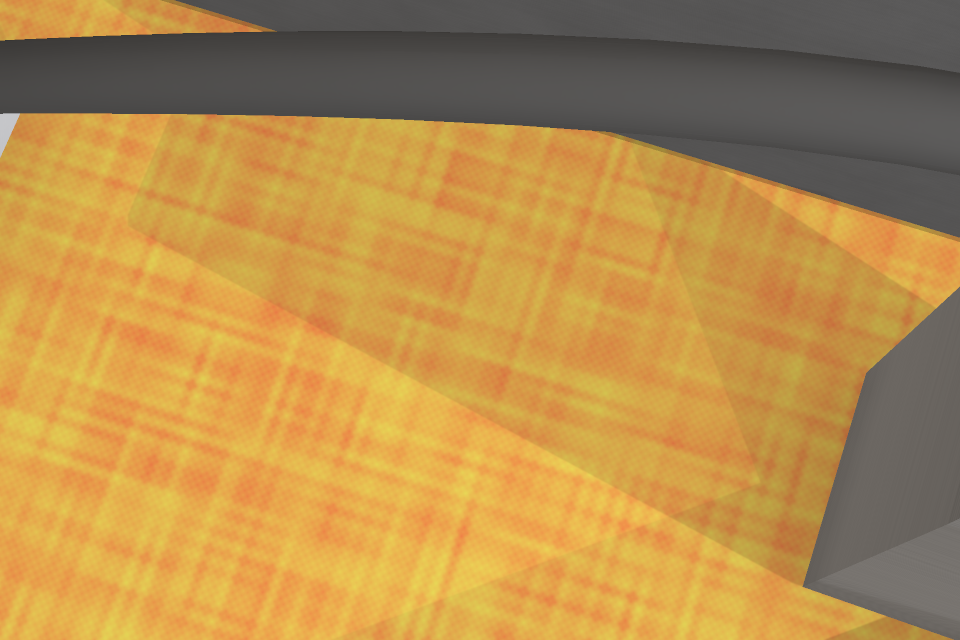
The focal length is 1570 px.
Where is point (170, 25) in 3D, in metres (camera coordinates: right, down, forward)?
(-0.086, -0.082, 0.437)

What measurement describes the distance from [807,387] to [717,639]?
7.0 cm

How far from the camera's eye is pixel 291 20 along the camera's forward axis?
2.771 ft

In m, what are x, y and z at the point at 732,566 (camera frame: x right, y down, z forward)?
(0.064, 0.063, 0.399)

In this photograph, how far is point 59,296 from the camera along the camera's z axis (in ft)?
1.370

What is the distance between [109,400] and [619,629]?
144mm

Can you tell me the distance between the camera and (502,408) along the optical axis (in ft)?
1.344

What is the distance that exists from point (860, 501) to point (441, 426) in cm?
11.0

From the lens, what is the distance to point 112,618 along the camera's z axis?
15.61 inches

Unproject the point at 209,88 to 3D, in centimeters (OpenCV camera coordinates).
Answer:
(-4.5, -3.8, 26.0)

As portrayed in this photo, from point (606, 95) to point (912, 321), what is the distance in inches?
8.41

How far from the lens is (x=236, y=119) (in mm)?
430

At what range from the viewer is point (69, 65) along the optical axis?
0.277 meters

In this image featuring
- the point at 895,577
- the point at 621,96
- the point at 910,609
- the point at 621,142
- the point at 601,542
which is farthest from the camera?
the point at 621,142

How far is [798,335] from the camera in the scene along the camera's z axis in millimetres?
414

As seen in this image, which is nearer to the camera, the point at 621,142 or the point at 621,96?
the point at 621,96

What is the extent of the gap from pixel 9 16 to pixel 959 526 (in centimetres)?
29.6

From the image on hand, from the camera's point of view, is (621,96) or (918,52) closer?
(621,96)

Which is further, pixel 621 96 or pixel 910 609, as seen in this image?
pixel 910 609

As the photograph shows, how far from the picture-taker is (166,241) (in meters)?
0.421

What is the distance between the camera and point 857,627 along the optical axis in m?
0.395

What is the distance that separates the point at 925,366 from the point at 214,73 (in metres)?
0.167

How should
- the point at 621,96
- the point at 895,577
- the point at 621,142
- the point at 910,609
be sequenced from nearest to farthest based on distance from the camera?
the point at 621,96 → the point at 895,577 → the point at 910,609 → the point at 621,142
